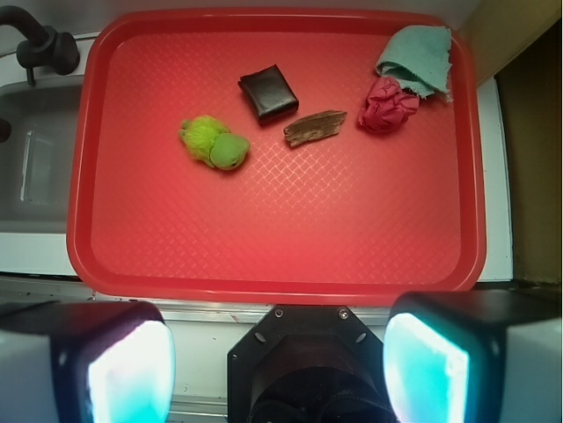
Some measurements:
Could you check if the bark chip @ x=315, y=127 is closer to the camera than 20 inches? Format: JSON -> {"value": true}
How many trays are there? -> Just one
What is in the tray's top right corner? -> It is a piece of teal cloth.
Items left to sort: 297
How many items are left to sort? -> 297 items
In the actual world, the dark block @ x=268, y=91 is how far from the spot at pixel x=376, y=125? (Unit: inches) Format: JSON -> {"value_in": 4.4}
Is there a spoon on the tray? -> No, there is no spoon on the tray.
